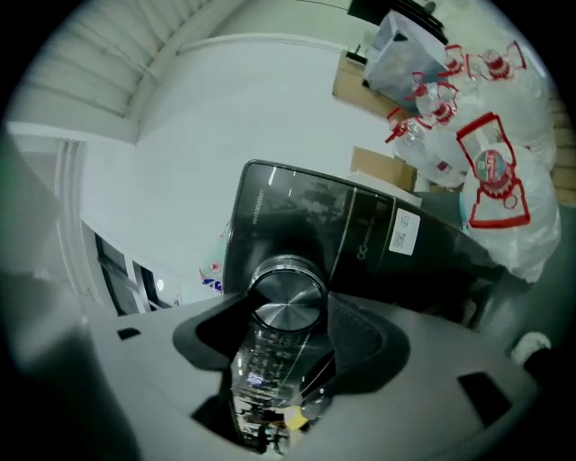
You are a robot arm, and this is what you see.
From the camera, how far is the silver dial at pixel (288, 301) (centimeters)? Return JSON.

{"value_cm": 9.1}

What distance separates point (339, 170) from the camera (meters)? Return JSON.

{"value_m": 0.824}

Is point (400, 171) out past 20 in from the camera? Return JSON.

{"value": true}

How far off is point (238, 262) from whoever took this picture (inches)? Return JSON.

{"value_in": 4.5}

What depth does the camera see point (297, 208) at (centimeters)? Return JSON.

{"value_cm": 10.7}

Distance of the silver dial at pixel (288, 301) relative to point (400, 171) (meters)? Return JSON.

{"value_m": 1.097}

